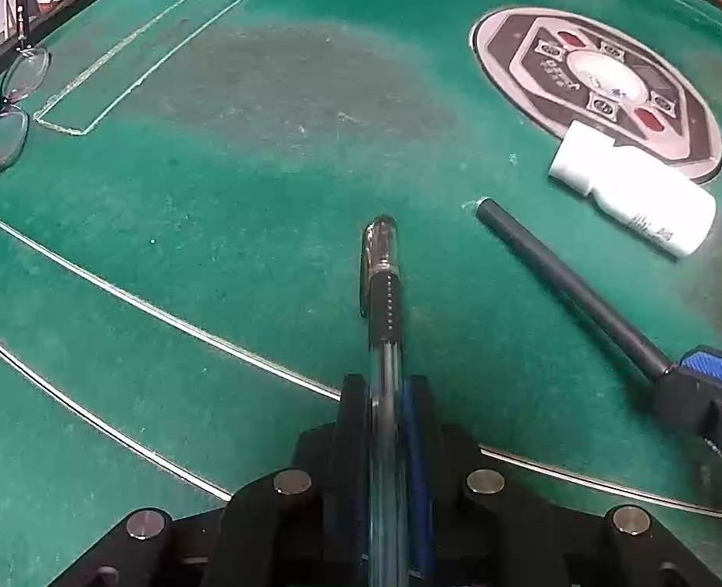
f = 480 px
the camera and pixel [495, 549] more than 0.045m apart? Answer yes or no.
yes
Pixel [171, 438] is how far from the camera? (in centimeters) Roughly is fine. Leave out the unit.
14
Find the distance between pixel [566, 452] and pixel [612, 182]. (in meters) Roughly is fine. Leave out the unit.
0.12
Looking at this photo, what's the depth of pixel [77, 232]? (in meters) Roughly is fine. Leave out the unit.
0.18
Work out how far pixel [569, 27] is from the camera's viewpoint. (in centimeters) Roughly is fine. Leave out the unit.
30
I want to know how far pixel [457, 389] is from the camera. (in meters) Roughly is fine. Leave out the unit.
0.16
